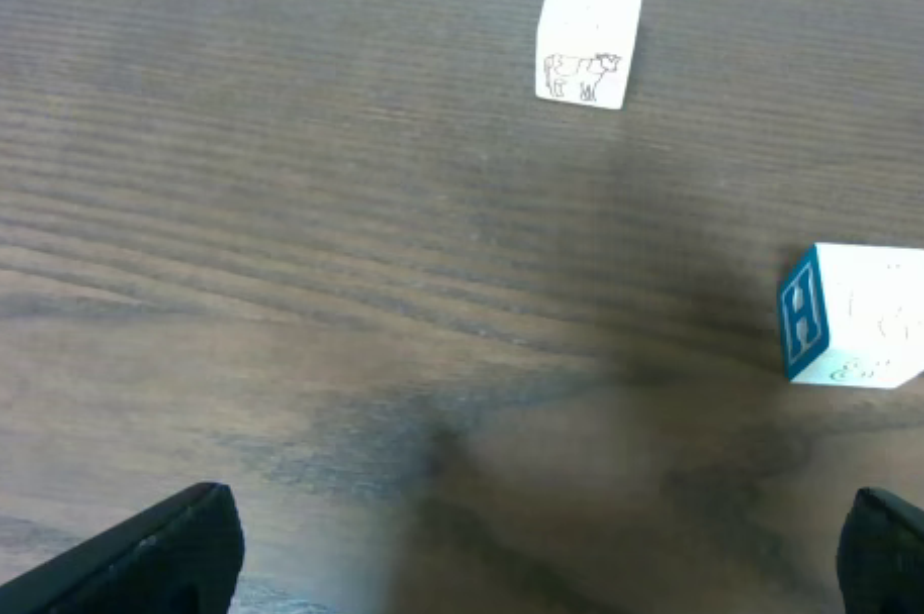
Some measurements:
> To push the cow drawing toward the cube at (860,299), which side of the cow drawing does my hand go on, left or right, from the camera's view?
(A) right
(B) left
B
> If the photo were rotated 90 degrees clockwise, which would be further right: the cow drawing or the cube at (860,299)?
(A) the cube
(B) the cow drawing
B
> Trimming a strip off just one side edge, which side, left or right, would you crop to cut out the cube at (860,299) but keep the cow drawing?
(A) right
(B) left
A
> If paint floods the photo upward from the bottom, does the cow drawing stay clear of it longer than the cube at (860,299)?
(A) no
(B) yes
B
